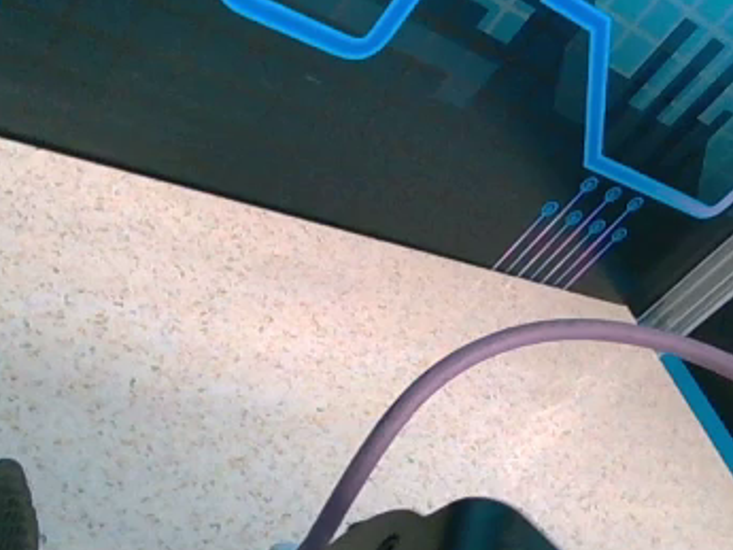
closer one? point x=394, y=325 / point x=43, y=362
point x=43, y=362
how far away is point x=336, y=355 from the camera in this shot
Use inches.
23.0 inches
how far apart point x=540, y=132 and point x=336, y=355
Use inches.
10.3 inches
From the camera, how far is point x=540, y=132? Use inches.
27.0 inches
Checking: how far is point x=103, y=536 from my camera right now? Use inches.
15.7 inches
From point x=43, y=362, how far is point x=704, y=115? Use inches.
23.2 inches
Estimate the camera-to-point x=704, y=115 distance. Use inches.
28.8 inches
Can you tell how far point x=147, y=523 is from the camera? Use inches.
16.4 inches
